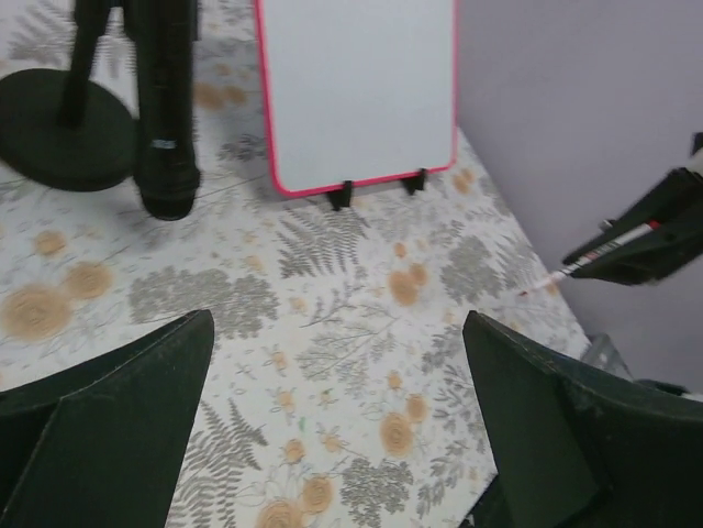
(1) Distance from camera to the point at (67, 411): does it exceed 4.6in? Reply YES or NO.
Solution: NO
(2) Distance from camera to the point at (634, 501): does it exceed 1in? Reply YES or NO.
Solution: YES
(3) Distance from camera to the point at (420, 429): does it exceed 7.8in? Reply YES or NO.
Solution: YES
(4) Distance from camera to the point at (633, 470): does it exceed 2in? Reply YES or NO.
Solution: YES
(5) Distance from camera to the point at (192, 396): does it exceed 10in? Reply YES or NO.
Solution: NO
(6) Distance from camera to the point at (349, 239): does it exceed 47in? Reply YES or NO.
Solution: NO
(7) Distance of the point at (420, 429) relative to the point at (545, 397)?
Solution: 15.2in
(8) I'd like to know the distance between the point at (192, 396) and the point at (634, 501).
Solution: 4.4in
